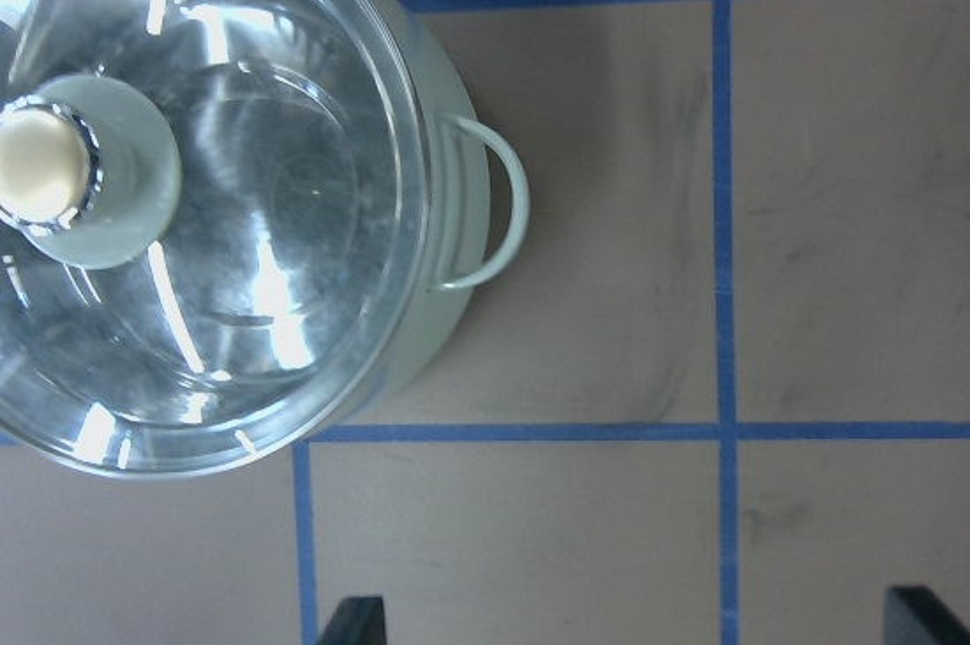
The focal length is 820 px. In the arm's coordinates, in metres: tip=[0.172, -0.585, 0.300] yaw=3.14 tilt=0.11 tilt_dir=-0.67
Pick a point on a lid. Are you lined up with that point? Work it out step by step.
Lid: pixel (214, 164)
Going straight down, the gripper lands at: (638, 397)
Gap right in the image ≈ -0.198 m
Gap up in the image ≈ 0.123 m
Image right, in the arm's axes = (cos(yaw), sin(yaw)) = (cos(3.14), sin(3.14)) = (-1.000, 0.002)
Image up, in the arm's axes = (-sin(yaw), cos(yaw)) = (-0.002, -1.000)
Move = gap right × image right + gap up × image up = -0.198 × (-1.000, 0.002) + 0.123 × (-0.002, -1.000) = (0.198, -0.123) m
Goal = tip + move = (0.172, -0.585) + (0.198, -0.123) = (0.370, -0.708) m
Length of the move = √(0.198² + (-0.123)²) = 0.233 m
Lined up (within 0.02 m)? 0.233 ≥ 0.02, so no
